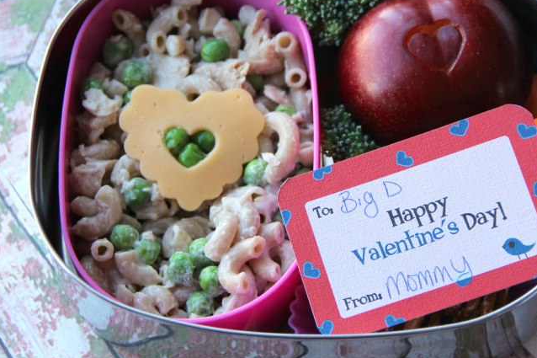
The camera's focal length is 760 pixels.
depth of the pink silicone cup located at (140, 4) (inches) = 10.6
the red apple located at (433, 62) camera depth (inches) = 9.3
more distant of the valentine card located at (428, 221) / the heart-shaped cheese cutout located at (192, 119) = heart-shaped cheese cutout
